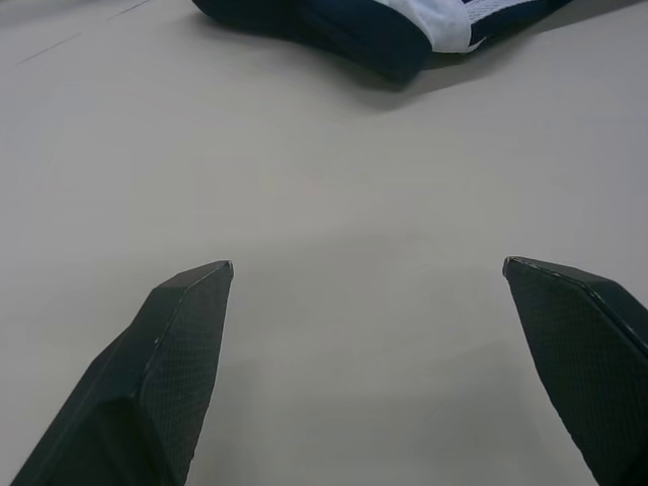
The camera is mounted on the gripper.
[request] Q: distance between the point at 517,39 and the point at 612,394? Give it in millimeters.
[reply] 205
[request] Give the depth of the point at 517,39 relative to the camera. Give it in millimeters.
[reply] 210
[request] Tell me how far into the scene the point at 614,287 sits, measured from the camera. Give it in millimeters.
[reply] 71
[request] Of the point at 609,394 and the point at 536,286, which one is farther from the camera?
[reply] point at 536,286
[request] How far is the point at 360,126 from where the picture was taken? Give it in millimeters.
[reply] 187
